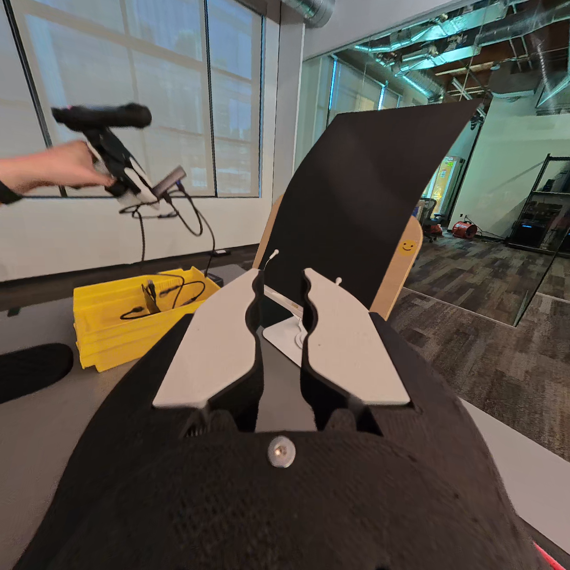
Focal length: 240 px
Q: Camera-to-pixel (567, 126) range?
Options: 6.47m | 9.45m | 4.43m
A: 4.43m
Q: Camera-to-pixel (135, 22) range?
Options: 1.36m | 2.18m
A: 2.18m
Q: Camera-to-pixel (567, 295) range?
Options: 5.27m | 2.90m
A: 2.90m
Q: Camera-to-pixel (471, 69) range?
Options: 4.51m | 3.05m
A: 4.51m
Q: Camera-to-pixel (432, 345) range?
Options: 1.80m | 2.82m | 1.15m | 4.41m
A: 1.80m
Q: Camera-to-pixel (394, 321) range?
Options: 2.08m | 1.44m
A: 2.08m
Q: Tell me the distance from the camera to pixel (297, 199).
Options: 0.52m | 1.11m
A: 0.52m
Q: Let me check the distance from pixel (567, 295) to pixel (394, 321).
Options: 5.74m | 2.61m | 27.69m | 12.60m
A: 2.61m
